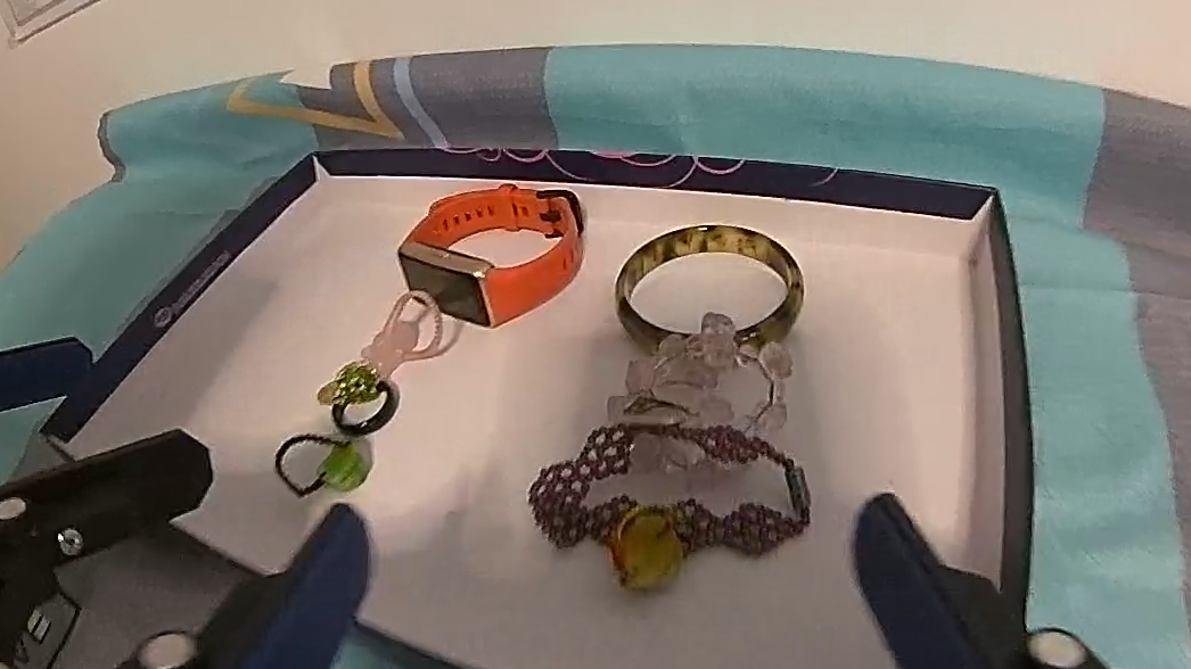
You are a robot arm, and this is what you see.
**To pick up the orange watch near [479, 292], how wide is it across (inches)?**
The breadth of the orange watch near [479, 292] is about 2.5 in.

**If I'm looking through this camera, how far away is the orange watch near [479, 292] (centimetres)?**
The orange watch near [479, 292] sits 22.6 cm from the camera.

